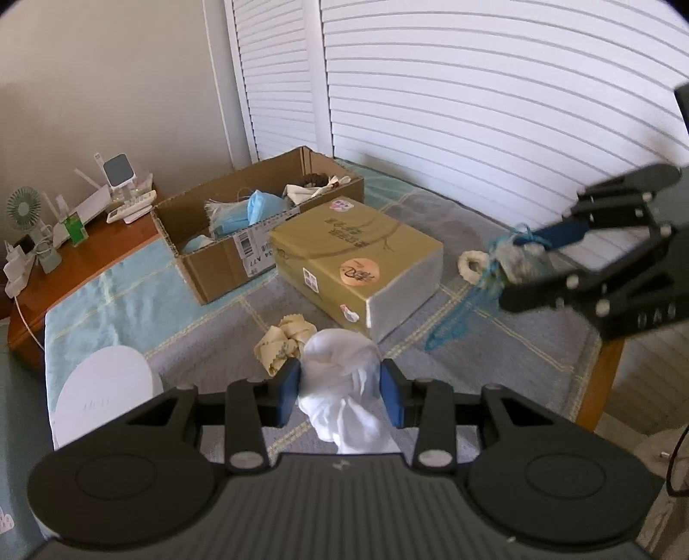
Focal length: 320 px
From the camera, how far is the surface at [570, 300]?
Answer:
127 millimetres.
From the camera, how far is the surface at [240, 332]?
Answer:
286 millimetres.
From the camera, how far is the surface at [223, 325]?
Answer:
295 millimetres.
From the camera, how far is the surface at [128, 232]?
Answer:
569 millimetres.
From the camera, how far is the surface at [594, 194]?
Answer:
161 millimetres.
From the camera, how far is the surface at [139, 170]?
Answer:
772 millimetres.
